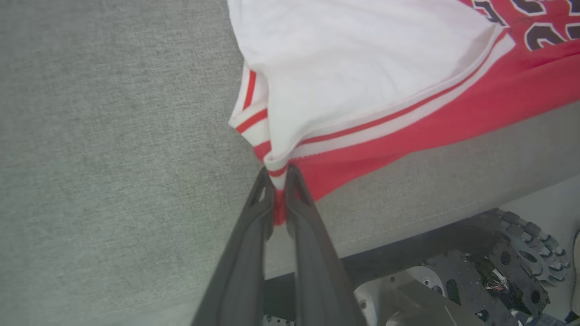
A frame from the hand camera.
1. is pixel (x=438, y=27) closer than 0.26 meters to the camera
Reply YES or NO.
YES
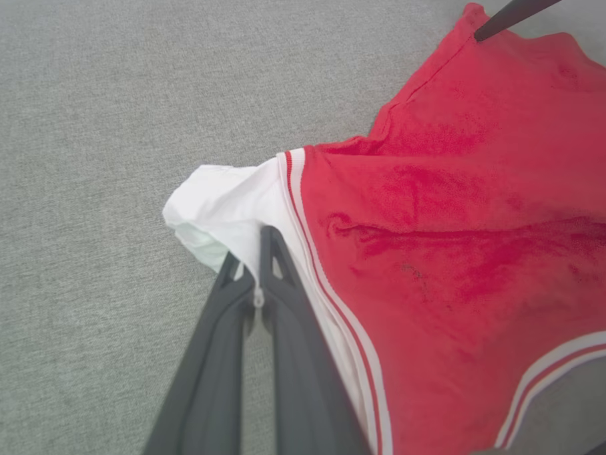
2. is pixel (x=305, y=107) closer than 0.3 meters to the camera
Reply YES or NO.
YES
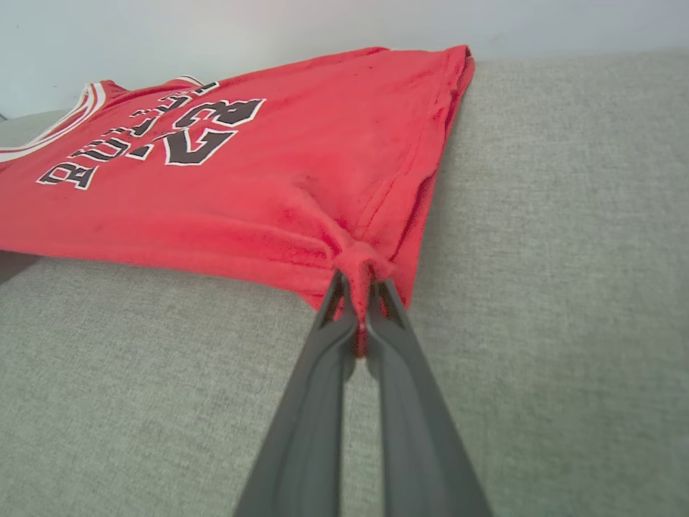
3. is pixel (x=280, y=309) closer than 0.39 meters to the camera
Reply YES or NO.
YES
